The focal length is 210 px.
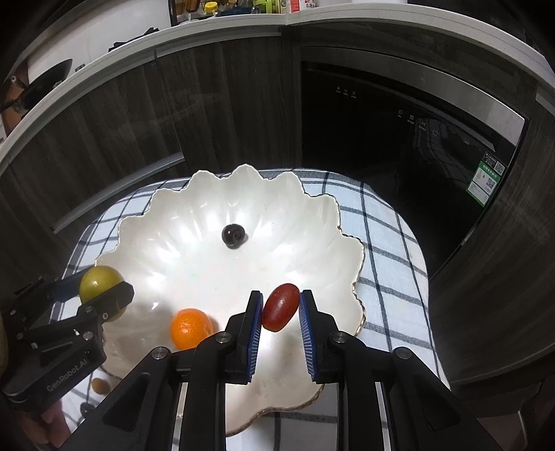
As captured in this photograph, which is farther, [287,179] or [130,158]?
[130,158]

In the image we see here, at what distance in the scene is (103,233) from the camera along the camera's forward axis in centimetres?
30.0

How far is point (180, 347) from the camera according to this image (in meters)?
0.16

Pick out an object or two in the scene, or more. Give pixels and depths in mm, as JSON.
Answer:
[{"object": "small oblong red fruit", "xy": [281, 306], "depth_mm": 112}, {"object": "mandarin", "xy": [190, 328], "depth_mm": 161}]

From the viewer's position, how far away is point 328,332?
8.3 centimetres

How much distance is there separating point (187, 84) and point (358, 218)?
0.56m

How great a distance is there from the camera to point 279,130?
2.236 feet

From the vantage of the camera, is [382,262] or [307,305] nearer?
[307,305]

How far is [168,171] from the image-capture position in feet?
1.93

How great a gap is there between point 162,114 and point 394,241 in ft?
2.07

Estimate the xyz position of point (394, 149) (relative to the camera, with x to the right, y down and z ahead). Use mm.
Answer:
(242, -191, 381)

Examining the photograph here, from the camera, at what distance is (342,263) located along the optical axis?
0.606ft

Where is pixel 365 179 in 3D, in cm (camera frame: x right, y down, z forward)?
(22.3, -15.7, 52.2)

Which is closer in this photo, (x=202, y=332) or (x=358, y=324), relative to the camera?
(x=358, y=324)

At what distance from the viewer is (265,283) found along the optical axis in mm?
232

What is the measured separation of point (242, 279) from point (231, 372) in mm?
175

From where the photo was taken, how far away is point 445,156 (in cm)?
27.4

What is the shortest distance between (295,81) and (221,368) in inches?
29.11
